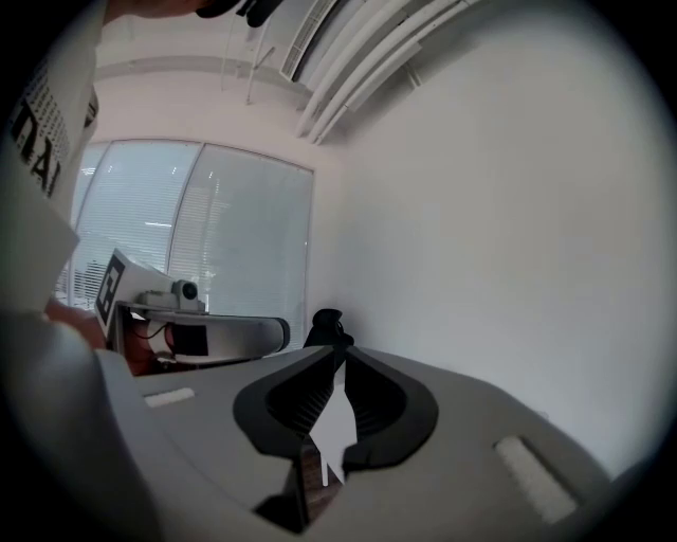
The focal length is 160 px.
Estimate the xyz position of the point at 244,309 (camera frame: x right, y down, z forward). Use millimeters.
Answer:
(-738, 319, 1122)

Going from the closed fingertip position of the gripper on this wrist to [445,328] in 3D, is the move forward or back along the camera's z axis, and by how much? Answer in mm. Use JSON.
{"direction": "forward", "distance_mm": 535}

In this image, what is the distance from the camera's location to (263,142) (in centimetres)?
124.1

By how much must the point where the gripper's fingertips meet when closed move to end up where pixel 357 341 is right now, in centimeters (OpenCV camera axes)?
(14.5, 52.7, 110.1)

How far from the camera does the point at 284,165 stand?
134.7 centimetres

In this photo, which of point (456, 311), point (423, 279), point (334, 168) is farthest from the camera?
point (334, 168)

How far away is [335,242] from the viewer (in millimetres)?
1578

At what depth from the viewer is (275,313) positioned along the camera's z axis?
124.7 centimetres

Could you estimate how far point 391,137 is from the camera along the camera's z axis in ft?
3.238

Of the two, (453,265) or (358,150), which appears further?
(358,150)

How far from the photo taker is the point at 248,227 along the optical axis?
1171 mm

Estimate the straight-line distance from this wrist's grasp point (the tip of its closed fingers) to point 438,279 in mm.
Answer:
770

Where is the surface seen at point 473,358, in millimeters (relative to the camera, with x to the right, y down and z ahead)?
(566, 379, 507)

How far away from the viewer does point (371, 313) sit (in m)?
1.092

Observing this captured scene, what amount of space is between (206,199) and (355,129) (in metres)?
1.634

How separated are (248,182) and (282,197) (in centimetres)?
33.5

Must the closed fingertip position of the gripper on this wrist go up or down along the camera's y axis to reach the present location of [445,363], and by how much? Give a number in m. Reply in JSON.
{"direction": "down", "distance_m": 0.395}

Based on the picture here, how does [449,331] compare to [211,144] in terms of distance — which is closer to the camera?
[449,331]

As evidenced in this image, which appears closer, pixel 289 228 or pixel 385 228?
pixel 385 228

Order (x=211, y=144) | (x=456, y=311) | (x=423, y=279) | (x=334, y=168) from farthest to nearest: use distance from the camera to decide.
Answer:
(x=334, y=168) → (x=211, y=144) → (x=423, y=279) → (x=456, y=311)

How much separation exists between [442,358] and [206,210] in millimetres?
1811

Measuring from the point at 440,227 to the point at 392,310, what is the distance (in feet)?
1.794

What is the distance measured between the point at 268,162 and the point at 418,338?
1818mm

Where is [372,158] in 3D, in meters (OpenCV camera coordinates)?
(0.280, -0.931, 1.178)

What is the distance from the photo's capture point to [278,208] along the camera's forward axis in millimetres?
1311

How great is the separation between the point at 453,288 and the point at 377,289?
1.658ft

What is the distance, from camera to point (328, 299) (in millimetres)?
1501
